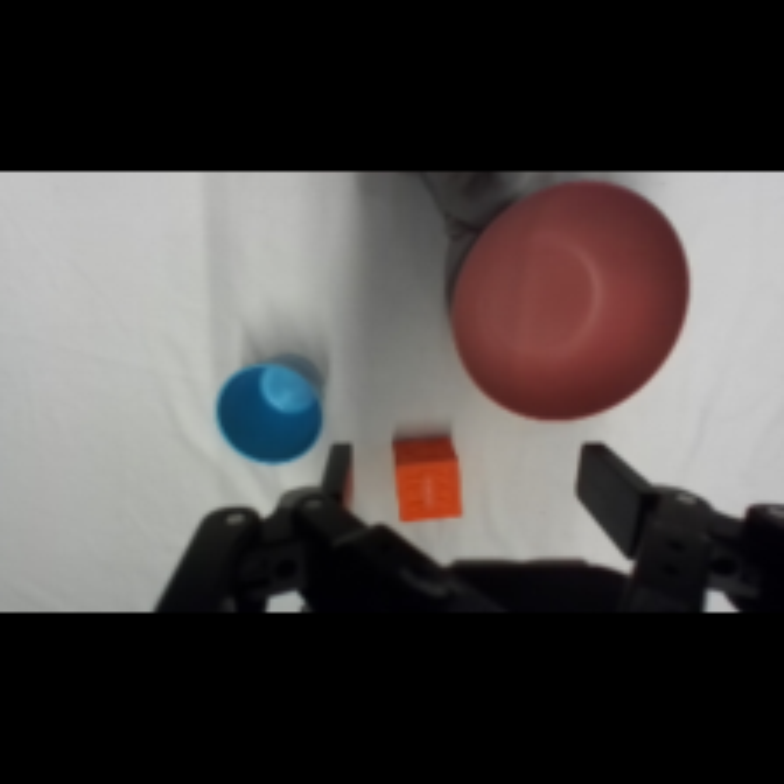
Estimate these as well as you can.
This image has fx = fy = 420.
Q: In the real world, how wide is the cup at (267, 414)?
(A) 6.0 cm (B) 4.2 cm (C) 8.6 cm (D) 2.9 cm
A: C
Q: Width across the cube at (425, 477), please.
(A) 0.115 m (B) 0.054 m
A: B
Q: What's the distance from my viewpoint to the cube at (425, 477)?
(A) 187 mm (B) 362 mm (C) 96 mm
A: B
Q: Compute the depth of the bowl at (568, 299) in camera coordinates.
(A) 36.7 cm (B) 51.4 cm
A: A
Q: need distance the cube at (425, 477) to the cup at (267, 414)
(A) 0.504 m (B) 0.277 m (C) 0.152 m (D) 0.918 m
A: C
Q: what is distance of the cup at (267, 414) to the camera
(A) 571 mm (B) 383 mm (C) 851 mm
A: B
